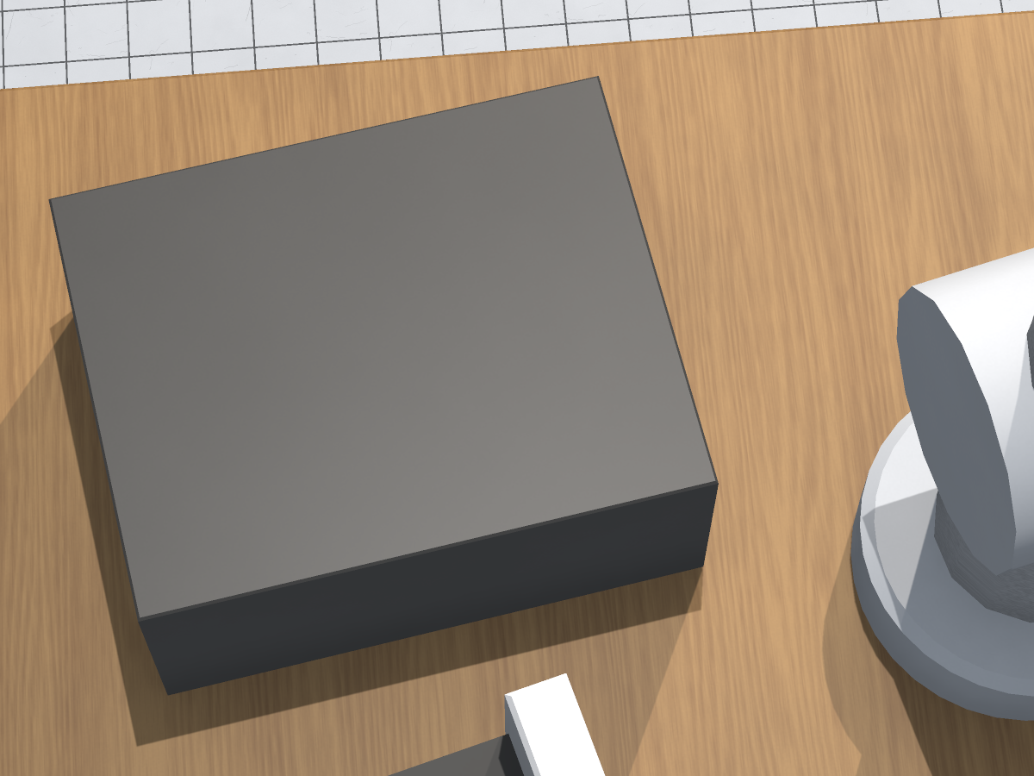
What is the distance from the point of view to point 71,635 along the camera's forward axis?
0.934m

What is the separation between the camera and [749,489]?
3.123 ft

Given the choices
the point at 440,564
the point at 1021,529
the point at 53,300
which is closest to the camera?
the point at 1021,529

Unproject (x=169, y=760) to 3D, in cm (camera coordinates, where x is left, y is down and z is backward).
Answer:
(10.9, 11.7, -91.8)

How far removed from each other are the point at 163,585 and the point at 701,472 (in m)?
0.162

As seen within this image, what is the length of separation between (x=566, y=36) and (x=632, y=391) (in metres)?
1.211

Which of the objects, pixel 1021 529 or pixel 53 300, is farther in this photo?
pixel 53 300

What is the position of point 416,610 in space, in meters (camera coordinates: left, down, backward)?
(0.031, 0.069, -0.908)

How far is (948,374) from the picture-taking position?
78.4 centimetres

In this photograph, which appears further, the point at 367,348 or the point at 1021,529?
the point at 367,348

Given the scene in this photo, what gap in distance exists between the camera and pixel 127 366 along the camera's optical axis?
34.73 inches

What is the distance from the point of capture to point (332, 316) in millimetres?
888

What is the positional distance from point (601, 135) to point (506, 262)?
5.2 cm

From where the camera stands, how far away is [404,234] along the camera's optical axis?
0.898 meters

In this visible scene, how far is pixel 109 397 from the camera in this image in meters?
0.878

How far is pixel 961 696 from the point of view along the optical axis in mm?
912

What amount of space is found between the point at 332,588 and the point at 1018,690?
8.31 inches

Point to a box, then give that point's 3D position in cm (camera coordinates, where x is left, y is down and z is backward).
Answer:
(383,384), at (4.0, -0.1, -88.0)
